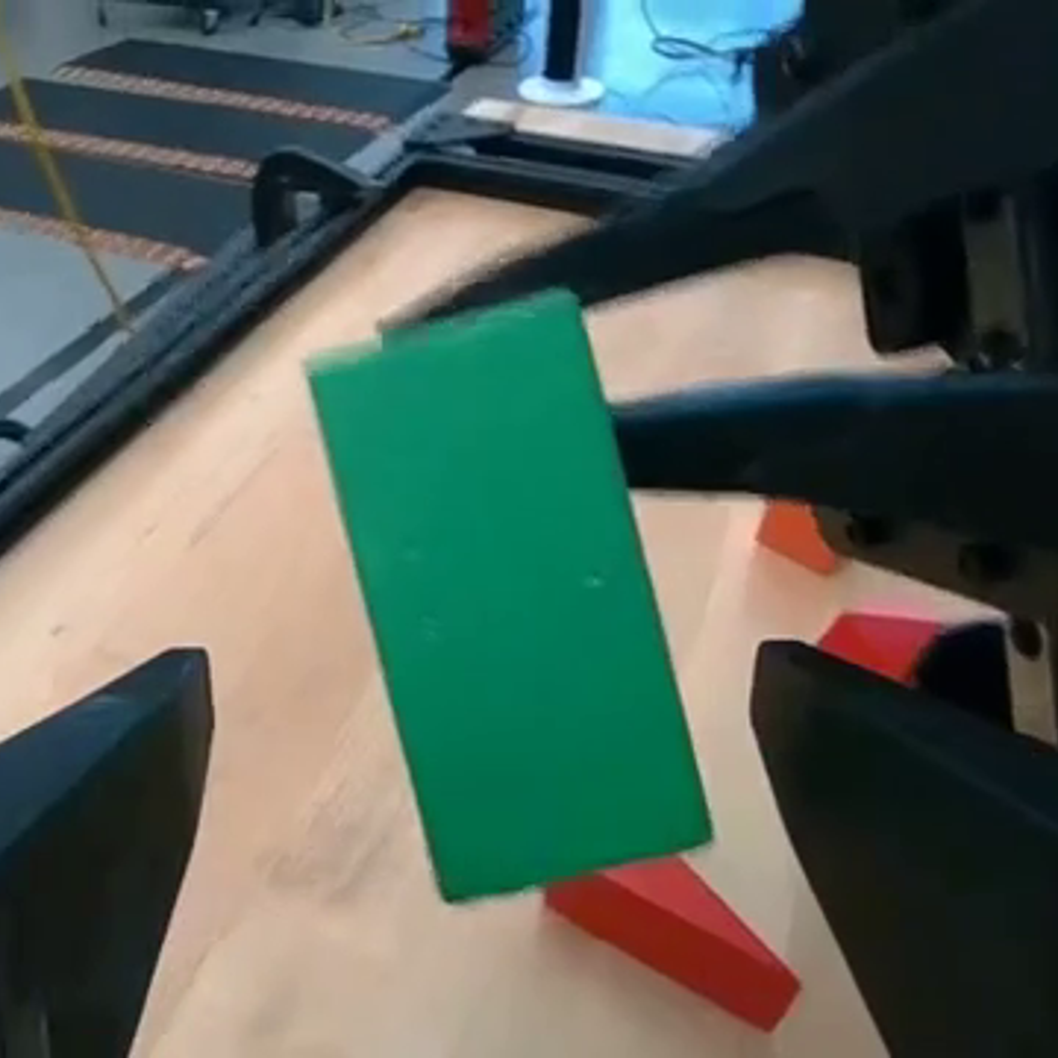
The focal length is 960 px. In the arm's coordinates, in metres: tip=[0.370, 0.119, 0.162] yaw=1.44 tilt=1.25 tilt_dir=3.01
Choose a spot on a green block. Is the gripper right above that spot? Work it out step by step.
Green block: pixel (489, 527)
Spot straight below the gripper: (478, 704)
Offset right in the picture: about 0.000 m
Offset up in the picture: about 0.007 m
Picture right, in the arm's axes = (cos(yaw), sin(yaw)) = (cos(1.44), sin(1.44)) = (0.130, 0.991)
Picture up, in the arm's axes = (-sin(yaw), cos(yaw)) = (-0.991, 0.130)
Move = offset right * picture right + offset up * picture up = 0.000 * (0.130, 0.991) + 0.007 * (-0.991, 0.130) = (-0.007, 0.001) m
New position = tip + move = (0.370, 0.119) + (-0.007, 0.001) = (0.363, 0.120) m
Distance to move = sqrt((-0.007)^2 + 0.001^2) = 0.007 m
Lined up (within 0.02 m)? 0.007 < 0.02, so yes
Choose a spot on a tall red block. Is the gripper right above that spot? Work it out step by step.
Tall red block: pixel (639, 906)
Spot straight below the gripper: (478, 704)
Offset right in the picture: about 0.052 m
Offset up in the picture: about 0.056 m (measured in the arm's xy plane; from this camera angle, the point appears below the landing spot)
Picture right, in the arm's axes = (cos(yaw), sin(yaw)) = (cos(1.44), sin(1.44)) = (0.130, 0.991)
Picture up, in the arm's axes = (-sin(yaw), cos(yaw)) = (-0.991, 0.130)
Move = offset right * picture right + offset up * picture up = 0.052 * (0.130, 0.991) + 0.056 * (-0.991, 0.130) = (-0.049, 0.059) m
New position = tip + move = (0.370, 0.119) + (-0.049, 0.059) = (0.321, 0.178) m
Distance to move = sqrt((-0.049)^2 + 0.059^2) = 0.077 m
Lined up (within 0.02 m)? 0.077 >= 0.02, so no
